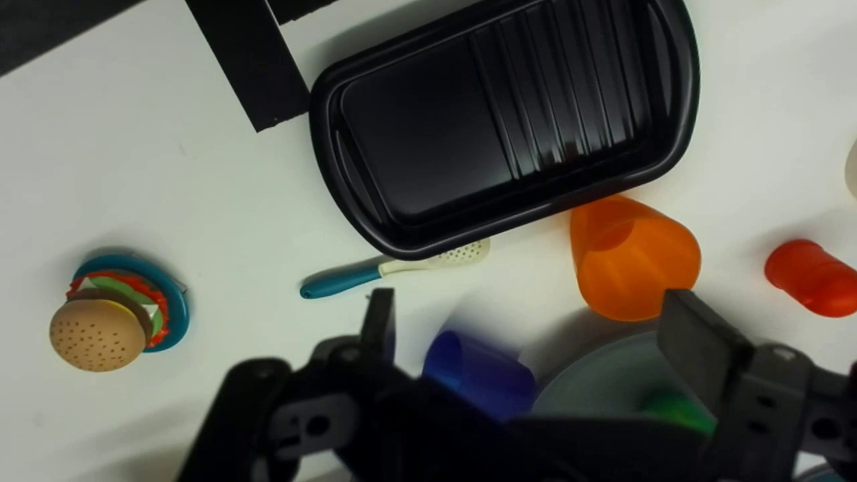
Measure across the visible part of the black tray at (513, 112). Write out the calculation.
Real size ≈ 25.4 cm
Edge pixels: (323, 174), (696, 46)
Apparent size = √((696 − 323)² + (174 − 46)²) = 394 px
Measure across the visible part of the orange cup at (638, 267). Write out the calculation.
Real size ≈ 8.3 cm
Edge pixels: (626, 198), (648, 319)
Apparent size = √((648 − 626)² + (319 − 198)²) = 123 px
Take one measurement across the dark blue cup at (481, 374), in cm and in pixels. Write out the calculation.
Real size ≈ 9.8 cm
Edge pixels: (431, 344), (532, 405)
Apparent size = √((532 − 431)² + (405 − 344)²) = 118 px
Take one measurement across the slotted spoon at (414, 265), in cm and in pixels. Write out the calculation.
Real size ≈ 16.0 cm
Edge pixels: (300, 291), (489, 249)
Apparent size = √((489 − 300)² + (291 − 249)²) = 194 px
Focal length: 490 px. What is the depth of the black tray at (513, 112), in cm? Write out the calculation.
Depth = focal length × real size / apparent size = 490 × 25.4 / 394 = 31.6 cm
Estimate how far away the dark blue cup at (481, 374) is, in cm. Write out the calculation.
Depth = focal length × real size / apparent size = 490 × 9.8 / 118 = 40.7 cm
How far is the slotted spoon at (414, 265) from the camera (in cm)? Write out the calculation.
Depth = focal length × real size / apparent size = 490 × 16.0 / 194 = 40.4 cm
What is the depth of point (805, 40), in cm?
32.9
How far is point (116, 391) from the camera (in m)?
0.473
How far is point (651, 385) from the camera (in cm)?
46.2
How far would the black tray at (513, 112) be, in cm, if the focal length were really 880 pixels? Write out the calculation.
Depth = focal length × real size / apparent size = 880 × 25.4 / 394 = 56.7 cm
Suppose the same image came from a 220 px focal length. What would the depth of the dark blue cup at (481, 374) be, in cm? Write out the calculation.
Depth = focal length × real size / apparent size = 220 × 9.8 / 118 = 18.3 cm
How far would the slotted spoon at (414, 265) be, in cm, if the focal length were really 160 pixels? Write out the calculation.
Depth = focal length × real size / apparent size = 160 × 16.0 / 194 = 13.2 cm
